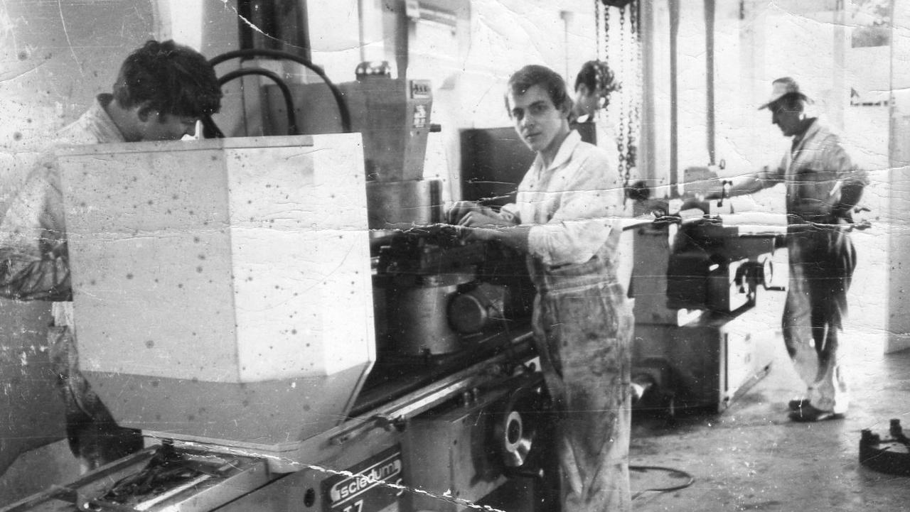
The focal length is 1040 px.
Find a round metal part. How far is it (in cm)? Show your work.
Position in the image: (423, 314)
Endpoints: (408, 355), (439, 275)
Size in the image = √((439 − 408)² + (355 − 275)²) = 86 px
True size ≈ 34.8 cm
Depth = focal length × true size ÷ size in the image = 1040 × 34.8 ÷ 86 = 420.8 cm
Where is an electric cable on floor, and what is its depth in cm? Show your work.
Position in the image: (662, 469)
Endpoints: (629, 470), (694, 479)
Size in the image = √((694 − 629)² + (479 − 470)²) = 66 px
True size ≈ 26.4 cm
Depth = focal length × true size ÷ size in the image = 1040 × 26.4 ÷ 66 = 416.0 cm
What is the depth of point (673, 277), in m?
4.017
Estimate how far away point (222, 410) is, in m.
3.936
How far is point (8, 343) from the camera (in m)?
4.429
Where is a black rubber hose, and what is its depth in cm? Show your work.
Position in the image: (299, 61)
Endpoints: (216, 55), (347, 106)
Size in the image = √((347 − 216)² + (106 − 55)²) = 141 px
True size ≈ 56.2 cm
Depth = focal length × true size ÷ size in the image = 1040 × 56.2 ÷ 141 = 414.5 cm
